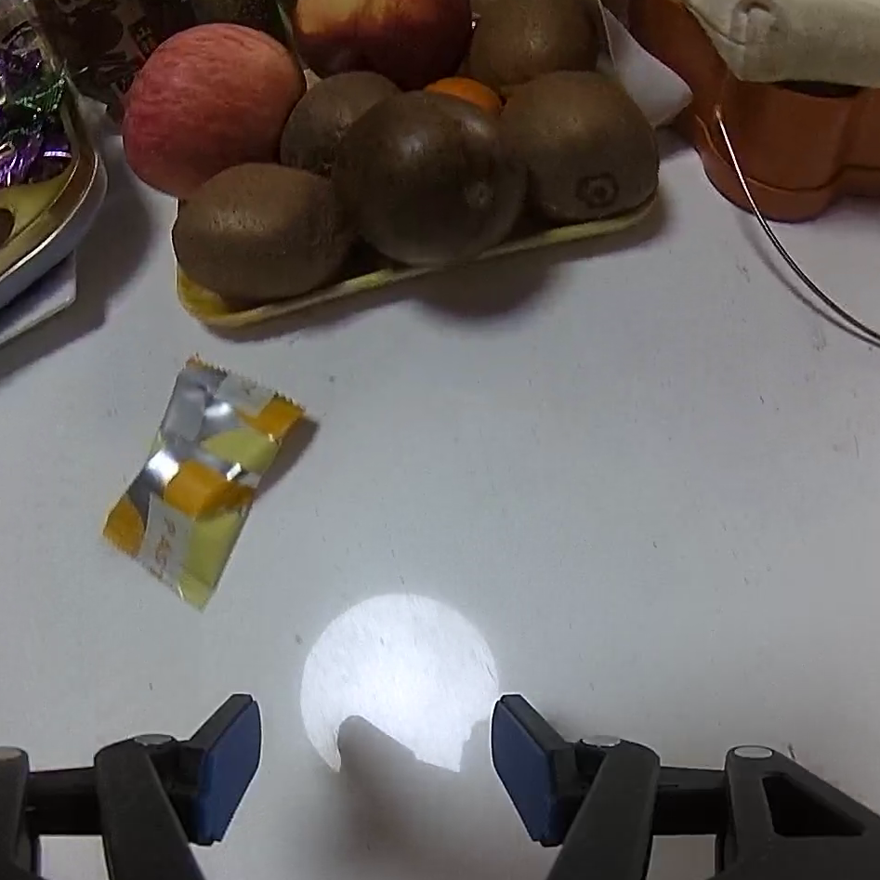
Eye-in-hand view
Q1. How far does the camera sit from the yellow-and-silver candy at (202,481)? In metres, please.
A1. 0.222 m

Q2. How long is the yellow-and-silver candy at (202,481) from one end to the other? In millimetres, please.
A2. 75 mm

